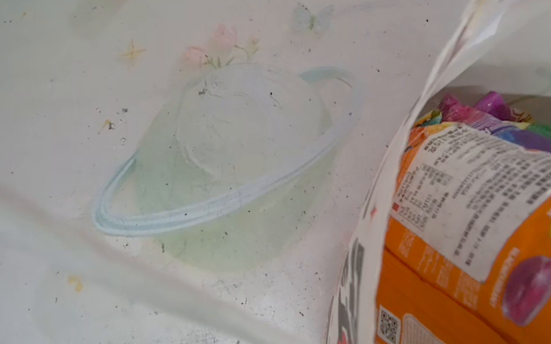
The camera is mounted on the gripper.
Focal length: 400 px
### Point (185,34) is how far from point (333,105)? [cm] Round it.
Best guess: 18 centimeters.

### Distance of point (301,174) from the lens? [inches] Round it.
Depth: 15 inches.

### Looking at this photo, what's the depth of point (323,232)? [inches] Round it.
Its depth is about 14 inches.

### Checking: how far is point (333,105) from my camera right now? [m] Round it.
Close to 0.39 meters.

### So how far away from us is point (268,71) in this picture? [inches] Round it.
About 17 inches from the camera.

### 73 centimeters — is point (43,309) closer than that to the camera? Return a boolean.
True

